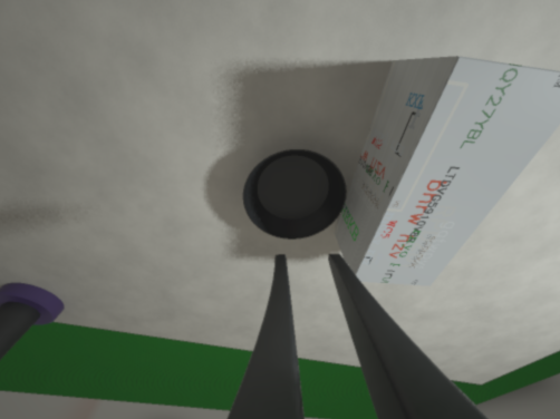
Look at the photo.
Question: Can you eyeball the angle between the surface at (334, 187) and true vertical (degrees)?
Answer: 32°

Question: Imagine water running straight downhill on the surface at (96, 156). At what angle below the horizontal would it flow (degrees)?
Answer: 0°

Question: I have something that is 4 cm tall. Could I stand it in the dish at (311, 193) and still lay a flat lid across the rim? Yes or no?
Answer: no

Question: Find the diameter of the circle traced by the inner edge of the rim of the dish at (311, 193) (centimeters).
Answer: 11 cm

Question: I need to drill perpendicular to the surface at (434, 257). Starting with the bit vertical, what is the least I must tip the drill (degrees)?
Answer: 0°

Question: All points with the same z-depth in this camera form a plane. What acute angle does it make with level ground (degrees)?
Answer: 33°

